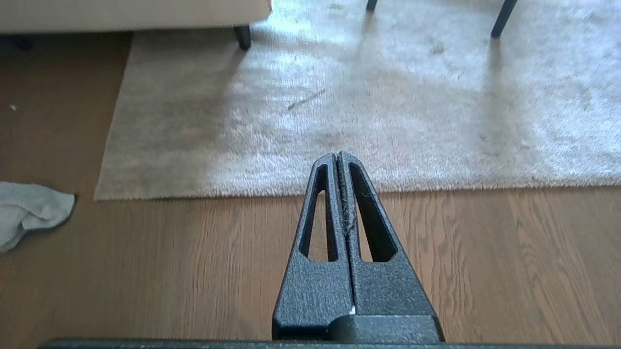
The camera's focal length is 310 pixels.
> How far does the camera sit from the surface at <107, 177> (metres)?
That's 0.764 metres.
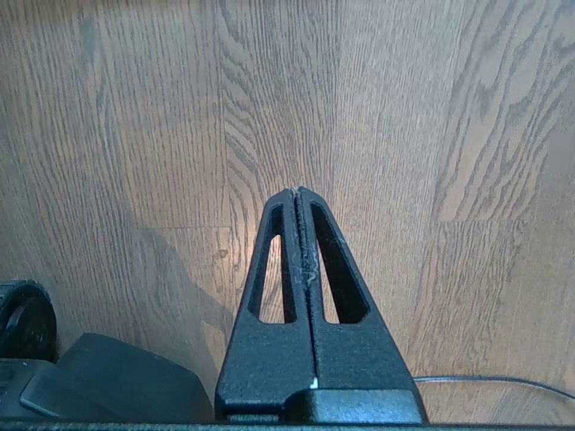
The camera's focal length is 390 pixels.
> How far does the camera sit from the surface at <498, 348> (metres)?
That's 0.581 metres.
